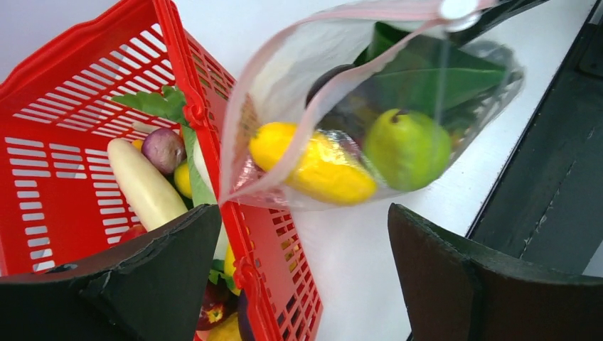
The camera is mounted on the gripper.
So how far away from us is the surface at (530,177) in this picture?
Roughly 403 millimetres.
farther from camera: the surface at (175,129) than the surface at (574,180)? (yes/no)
Yes.
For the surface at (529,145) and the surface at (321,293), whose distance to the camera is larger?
The surface at (321,293).
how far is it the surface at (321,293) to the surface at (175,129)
Roughly 365 millimetres.
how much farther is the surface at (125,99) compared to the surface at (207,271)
Roughly 211 millimetres.
